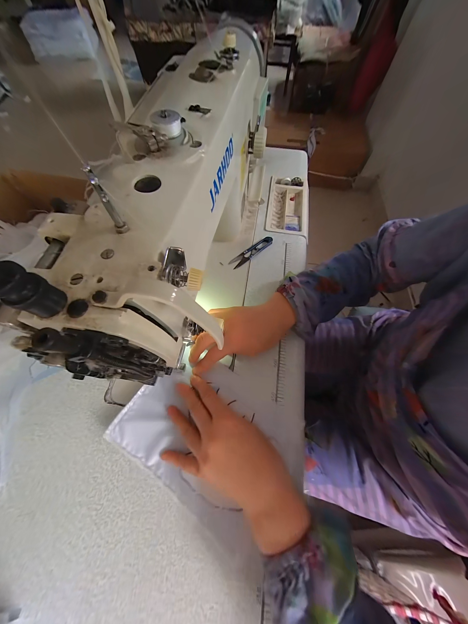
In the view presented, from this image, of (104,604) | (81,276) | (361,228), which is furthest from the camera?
(361,228)

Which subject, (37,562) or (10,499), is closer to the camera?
(37,562)

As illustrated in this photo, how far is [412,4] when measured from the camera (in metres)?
1.104

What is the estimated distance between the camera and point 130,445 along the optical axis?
0.256 m

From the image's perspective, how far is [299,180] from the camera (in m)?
0.485

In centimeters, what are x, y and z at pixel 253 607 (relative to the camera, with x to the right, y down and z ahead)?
(2.1, 31.7, 21.1)

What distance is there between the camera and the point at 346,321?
20.48 inches

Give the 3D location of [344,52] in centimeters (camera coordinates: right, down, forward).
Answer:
(68.6, -160.8, 122.4)

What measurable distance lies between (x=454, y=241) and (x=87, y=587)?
578 millimetres

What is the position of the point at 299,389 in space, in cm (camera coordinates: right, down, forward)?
(9.8, 11.7, 29.8)

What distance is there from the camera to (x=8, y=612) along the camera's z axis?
0.662ft

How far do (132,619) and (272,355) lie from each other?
32.3cm

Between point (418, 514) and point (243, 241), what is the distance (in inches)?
22.35

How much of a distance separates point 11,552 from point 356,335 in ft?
2.052

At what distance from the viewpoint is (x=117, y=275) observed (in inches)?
4.76

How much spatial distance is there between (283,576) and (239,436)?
0.108m

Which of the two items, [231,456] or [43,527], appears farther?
[43,527]

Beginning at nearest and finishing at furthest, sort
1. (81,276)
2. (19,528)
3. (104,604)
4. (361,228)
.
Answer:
(81,276) → (104,604) → (19,528) → (361,228)

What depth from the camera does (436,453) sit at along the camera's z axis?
202mm

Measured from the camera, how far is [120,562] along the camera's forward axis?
22.3 cm

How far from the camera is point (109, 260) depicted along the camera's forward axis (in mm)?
124

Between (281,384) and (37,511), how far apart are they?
1.127ft

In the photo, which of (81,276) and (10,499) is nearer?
(81,276)
